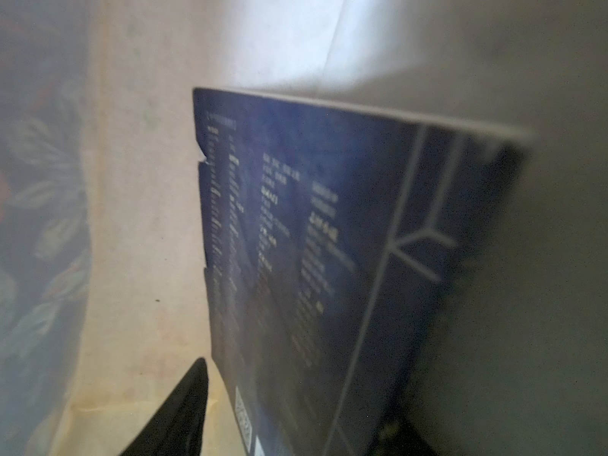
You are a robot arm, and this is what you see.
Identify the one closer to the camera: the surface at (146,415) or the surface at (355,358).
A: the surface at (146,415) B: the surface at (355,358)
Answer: B
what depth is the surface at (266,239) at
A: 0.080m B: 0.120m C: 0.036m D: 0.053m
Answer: A
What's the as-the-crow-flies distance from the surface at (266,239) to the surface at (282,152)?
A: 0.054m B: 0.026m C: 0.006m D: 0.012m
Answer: B
